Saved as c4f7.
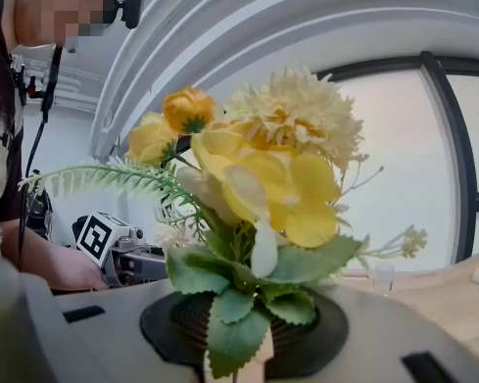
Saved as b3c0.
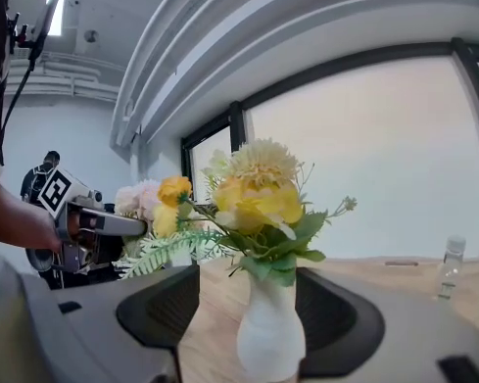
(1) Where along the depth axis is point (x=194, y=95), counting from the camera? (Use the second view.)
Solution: About 1093 millimeters
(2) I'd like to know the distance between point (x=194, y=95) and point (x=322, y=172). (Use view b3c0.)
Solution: About 1136 millimeters
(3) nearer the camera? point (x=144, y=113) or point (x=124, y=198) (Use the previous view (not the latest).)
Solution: Point (x=144, y=113)
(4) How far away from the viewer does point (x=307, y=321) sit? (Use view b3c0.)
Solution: About 67 millimeters
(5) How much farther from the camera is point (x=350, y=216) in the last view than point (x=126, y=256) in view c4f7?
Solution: 525 millimeters
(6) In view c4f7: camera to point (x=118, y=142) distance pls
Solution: About 1778 millimeters
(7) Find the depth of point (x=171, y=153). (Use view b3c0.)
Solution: About 1697 millimeters
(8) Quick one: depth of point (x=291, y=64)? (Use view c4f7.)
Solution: About 654 millimeters
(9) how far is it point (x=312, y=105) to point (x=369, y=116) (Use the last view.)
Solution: About 349 millimeters
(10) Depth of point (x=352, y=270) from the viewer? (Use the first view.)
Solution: About 462 millimeters
